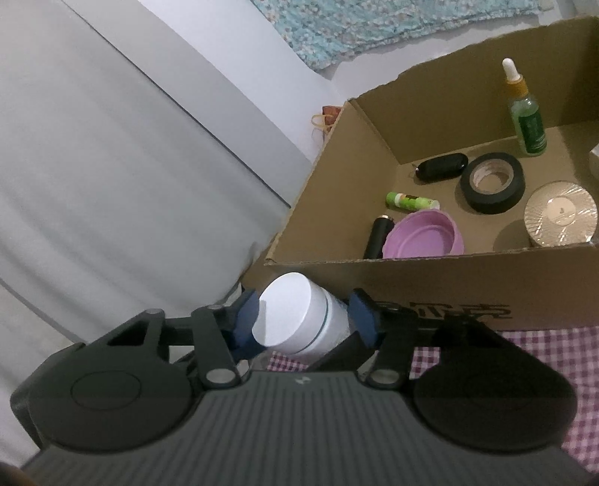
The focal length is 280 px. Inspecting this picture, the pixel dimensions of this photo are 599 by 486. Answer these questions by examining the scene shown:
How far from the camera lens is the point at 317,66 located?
1264mm

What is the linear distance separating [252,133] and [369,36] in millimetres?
746

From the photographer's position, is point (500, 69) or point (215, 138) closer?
point (500, 69)

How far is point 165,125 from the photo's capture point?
1.03 metres

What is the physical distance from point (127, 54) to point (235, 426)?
1.38m

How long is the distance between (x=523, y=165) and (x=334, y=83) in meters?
1.36

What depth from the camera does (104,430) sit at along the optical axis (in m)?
0.03

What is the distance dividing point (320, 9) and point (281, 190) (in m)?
0.93

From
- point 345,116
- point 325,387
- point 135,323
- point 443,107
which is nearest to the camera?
point 325,387

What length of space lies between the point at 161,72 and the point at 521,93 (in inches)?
47.96

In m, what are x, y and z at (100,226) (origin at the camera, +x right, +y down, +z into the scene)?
(-0.750, -0.018, 0.831)

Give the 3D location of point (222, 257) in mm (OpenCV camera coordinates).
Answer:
(-362, 117, 1203)

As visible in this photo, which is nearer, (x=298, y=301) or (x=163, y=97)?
(x=298, y=301)

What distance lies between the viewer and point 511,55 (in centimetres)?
17.5

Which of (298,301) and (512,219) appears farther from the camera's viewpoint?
(512,219)

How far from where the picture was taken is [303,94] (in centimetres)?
116.9

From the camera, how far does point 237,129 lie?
1082 millimetres

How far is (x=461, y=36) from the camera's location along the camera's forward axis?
90.5 centimetres

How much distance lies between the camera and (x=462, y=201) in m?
0.26

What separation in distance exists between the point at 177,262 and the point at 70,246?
455mm

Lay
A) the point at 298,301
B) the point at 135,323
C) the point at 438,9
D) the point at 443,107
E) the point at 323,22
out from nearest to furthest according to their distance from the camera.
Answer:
the point at 135,323
the point at 298,301
the point at 443,107
the point at 438,9
the point at 323,22

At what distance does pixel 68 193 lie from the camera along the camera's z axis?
2.431 ft

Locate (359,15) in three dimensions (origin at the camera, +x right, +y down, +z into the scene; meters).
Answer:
(0.255, -1.002, 0.996)
